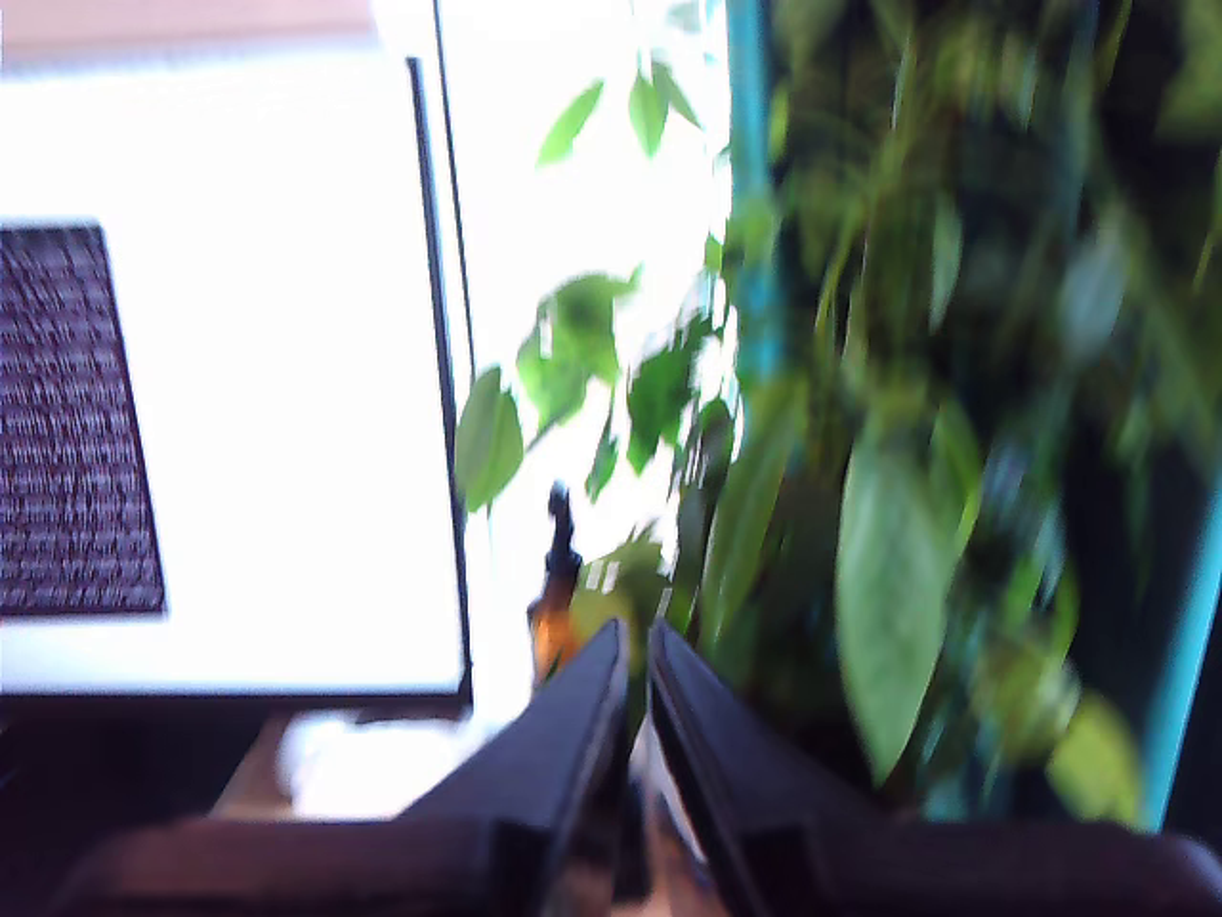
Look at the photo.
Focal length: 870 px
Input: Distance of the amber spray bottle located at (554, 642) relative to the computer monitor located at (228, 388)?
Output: Just about 24.8 cm.
